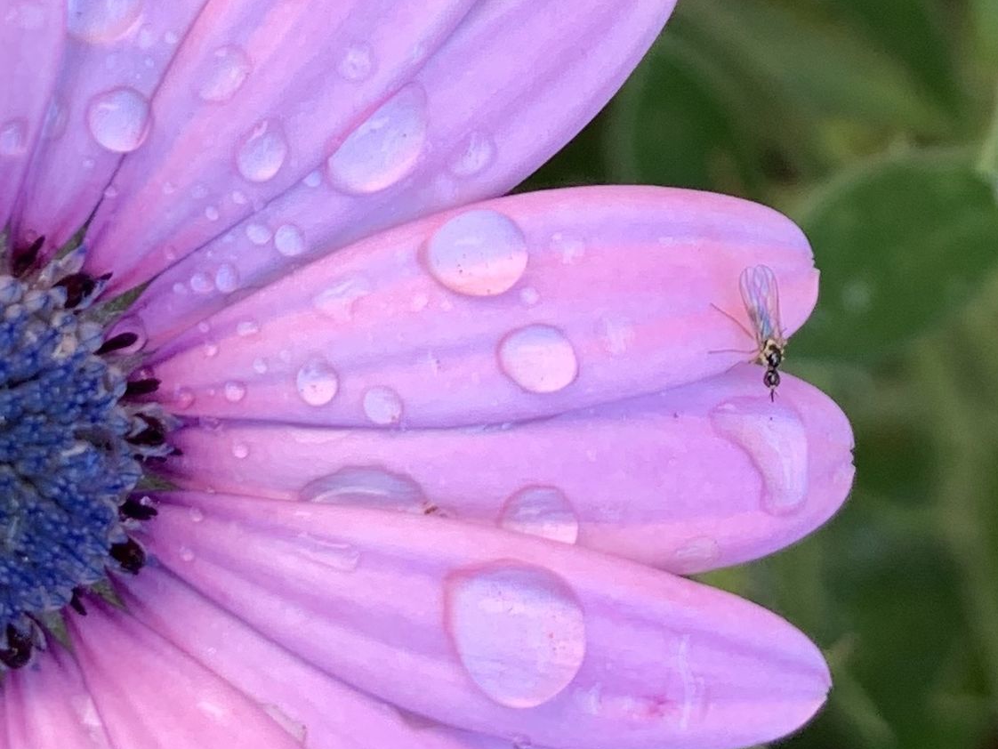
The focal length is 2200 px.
A grasp on the blurred leaf at (901,252) requires a jaw opening of about 0.008 m.
The blurred leaf at (901,252) lies at roughly 0.101 m from the camera.
The object referred to as the pink petal at (574,468) is roughly 0.024 m long.
The small fly at (764,321) is at a depth of 0.077 m.
